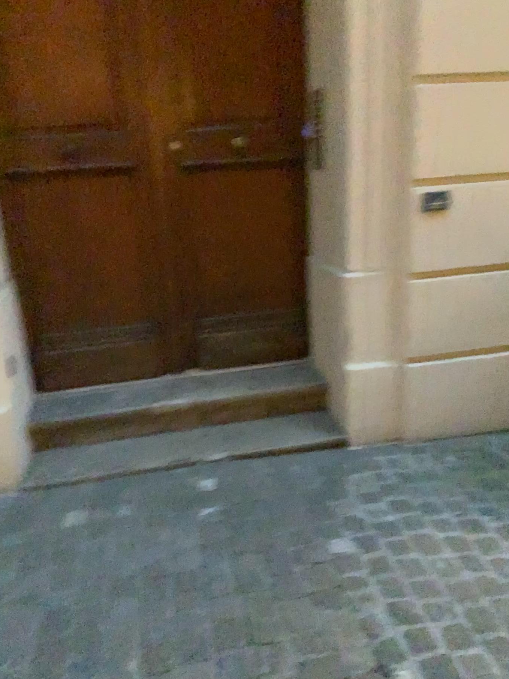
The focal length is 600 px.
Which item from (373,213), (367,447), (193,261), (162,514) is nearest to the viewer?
(162,514)

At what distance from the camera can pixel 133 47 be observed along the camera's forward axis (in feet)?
8.42

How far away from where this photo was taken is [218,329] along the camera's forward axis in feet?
9.87

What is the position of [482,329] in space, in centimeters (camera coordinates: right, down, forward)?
(101, -5, 264)

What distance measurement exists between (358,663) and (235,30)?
2.48 m

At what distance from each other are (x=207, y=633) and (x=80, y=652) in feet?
1.14

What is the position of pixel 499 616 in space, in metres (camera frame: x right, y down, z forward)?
(0.71, 0.80, 1.74)

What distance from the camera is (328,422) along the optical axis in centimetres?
283

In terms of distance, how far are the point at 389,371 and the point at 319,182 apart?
91 cm

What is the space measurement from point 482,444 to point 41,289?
2.12 metres

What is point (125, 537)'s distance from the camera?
2110 mm

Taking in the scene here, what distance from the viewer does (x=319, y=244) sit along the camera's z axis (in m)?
2.75

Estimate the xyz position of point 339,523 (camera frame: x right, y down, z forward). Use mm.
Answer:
(306, 661, 2163)

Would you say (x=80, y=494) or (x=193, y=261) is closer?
(x=80, y=494)

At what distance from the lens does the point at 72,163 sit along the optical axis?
2.64 meters

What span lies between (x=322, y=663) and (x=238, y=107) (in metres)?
2.24

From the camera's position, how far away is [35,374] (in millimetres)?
2845

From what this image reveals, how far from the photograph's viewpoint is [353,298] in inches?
99.2

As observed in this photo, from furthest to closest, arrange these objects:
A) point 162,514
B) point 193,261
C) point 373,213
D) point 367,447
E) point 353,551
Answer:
1. point 193,261
2. point 367,447
3. point 373,213
4. point 162,514
5. point 353,551

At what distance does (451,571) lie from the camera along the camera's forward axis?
1.91m

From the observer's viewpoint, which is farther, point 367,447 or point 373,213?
point 367,447

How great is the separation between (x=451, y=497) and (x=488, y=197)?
1220mm

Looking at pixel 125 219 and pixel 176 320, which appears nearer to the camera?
pixel 125 219
